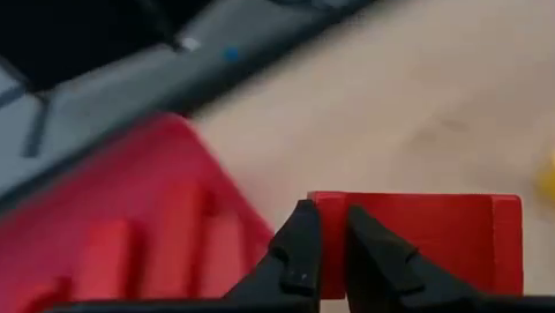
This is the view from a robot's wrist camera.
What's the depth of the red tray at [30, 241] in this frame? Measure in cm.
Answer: In this image, the depth of the red tray at [30, 241] is roughly 23.1 cm.
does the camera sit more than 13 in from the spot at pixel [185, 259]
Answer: No.
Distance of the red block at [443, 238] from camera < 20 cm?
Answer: Yes.
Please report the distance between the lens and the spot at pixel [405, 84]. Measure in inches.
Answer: The depth of the spot at pixel [405, 84] is 11.7 in.
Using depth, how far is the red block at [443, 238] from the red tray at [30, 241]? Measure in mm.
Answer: The vector from the red block at [443, 238] to the red tray at [30, 241] has a length of 239 mm.
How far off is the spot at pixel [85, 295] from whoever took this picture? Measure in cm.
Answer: Measured from the camera, the spot at pixel [85, 295] is 22.0 cm away.
